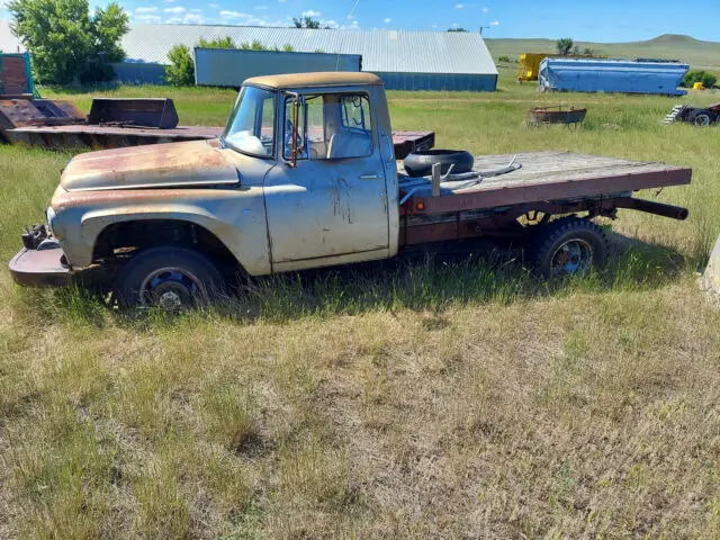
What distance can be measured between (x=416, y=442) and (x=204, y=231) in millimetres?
2608

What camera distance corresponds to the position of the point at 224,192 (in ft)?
14.3

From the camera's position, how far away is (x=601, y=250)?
18.3 feet

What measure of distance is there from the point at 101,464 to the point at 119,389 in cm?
78

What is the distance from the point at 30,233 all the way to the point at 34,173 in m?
5.27

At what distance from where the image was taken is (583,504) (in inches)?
109

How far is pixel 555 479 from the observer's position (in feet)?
9.49

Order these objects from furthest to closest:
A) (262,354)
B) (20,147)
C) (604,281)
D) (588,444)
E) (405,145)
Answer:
(20,147)
(405,145)
(604,281)
(262,354)
(588,444)

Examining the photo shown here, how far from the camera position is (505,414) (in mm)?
3389

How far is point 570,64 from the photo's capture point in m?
41.8

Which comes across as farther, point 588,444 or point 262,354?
point 262,354

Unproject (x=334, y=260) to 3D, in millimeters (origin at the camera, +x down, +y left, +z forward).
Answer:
(-84, 222, 4746)

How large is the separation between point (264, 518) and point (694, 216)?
24.1 ft

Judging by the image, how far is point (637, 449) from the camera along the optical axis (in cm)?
312

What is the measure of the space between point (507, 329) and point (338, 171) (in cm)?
193

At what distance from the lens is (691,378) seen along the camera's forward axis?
383cm

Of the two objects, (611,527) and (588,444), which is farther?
(588,444)

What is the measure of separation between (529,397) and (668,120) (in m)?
21.8

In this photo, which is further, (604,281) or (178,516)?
(604,281)

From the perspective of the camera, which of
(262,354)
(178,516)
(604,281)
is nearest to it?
(178,516)

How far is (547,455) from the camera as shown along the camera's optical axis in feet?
10.1

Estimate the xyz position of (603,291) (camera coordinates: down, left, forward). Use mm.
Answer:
(208, -2309, 5133)

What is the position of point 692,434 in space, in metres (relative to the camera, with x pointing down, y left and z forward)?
(0.98, -1.98, 3.23)
